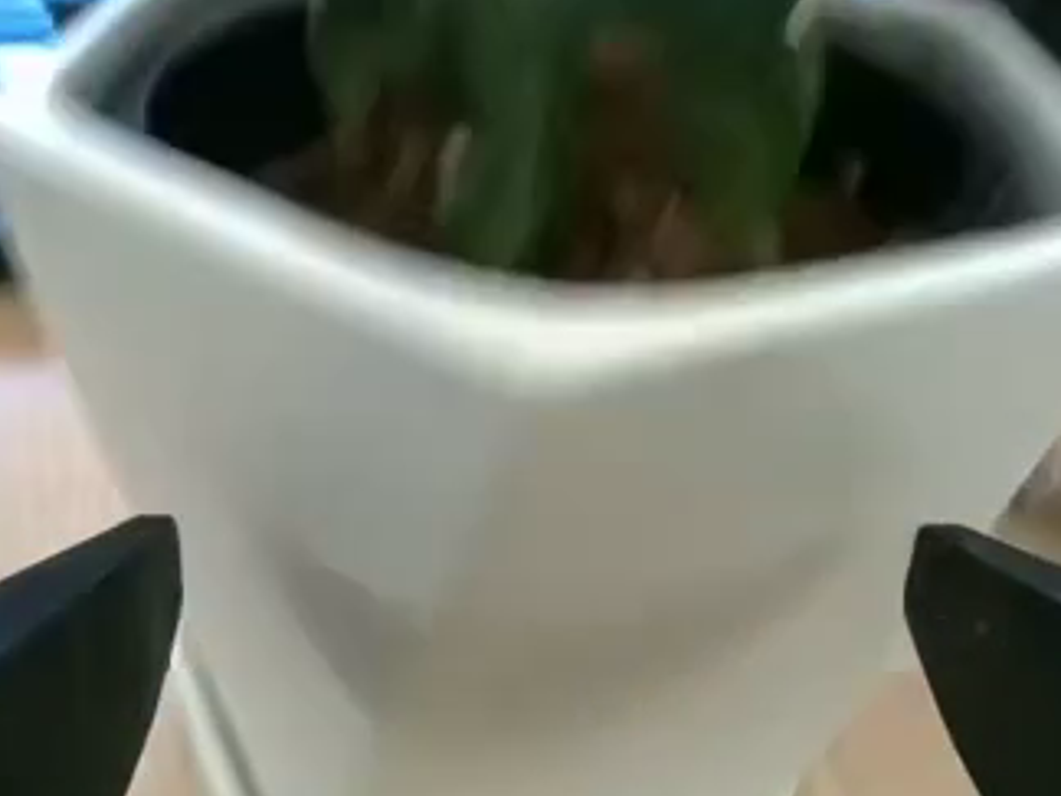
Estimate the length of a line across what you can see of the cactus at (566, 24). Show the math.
Physical size ≈ 5.6 cm
Opposite edges: (316, 24), (803, 24)
Size in the image = 803 − 316 = 487 px
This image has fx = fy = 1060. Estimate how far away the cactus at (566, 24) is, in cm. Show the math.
Depth = focal length × physical size ÷ size in the image = 1060 × 5.6 ÷ 487 = 12.2 cm
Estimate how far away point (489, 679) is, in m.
0.116
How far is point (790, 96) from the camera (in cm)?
12.5
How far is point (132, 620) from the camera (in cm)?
9.4
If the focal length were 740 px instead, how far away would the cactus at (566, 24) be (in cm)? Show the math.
Depth = focal length × physical size ÷ size in the image = 740 × 5.6 ÷ 487 = 8.5 cm
